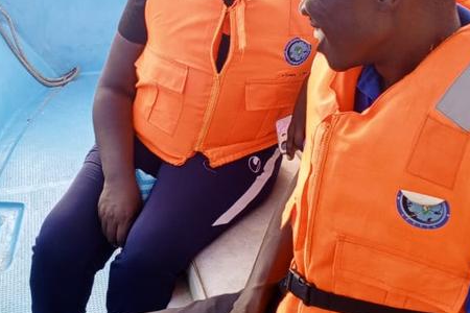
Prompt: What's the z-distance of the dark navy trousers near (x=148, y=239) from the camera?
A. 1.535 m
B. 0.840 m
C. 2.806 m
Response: A

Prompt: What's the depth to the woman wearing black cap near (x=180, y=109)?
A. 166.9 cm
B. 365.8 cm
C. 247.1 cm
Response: A

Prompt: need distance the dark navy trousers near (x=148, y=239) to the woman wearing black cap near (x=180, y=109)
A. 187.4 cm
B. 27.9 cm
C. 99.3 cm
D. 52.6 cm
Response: B

